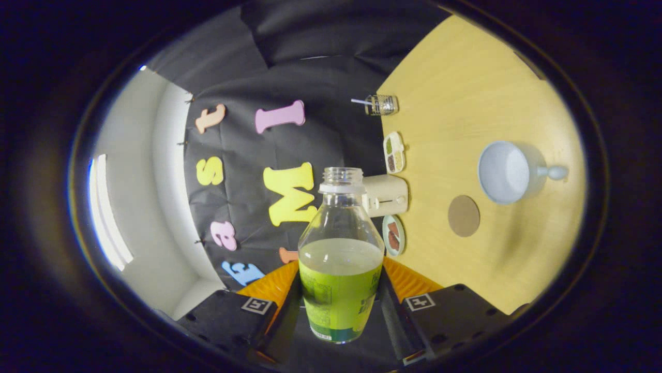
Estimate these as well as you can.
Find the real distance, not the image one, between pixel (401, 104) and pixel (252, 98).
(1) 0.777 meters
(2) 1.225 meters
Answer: (1) 0.777 meters
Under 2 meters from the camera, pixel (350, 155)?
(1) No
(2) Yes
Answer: (2) Yes
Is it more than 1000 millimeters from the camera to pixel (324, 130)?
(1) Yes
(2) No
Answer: (2) No
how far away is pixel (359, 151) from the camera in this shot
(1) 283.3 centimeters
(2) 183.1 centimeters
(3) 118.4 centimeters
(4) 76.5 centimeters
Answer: (4) 76.5 centimeters
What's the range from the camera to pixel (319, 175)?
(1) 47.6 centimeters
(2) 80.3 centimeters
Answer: (2) 80.3 centimeters
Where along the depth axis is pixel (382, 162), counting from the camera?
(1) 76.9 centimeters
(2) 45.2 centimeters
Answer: (1) 76.9 centimeters
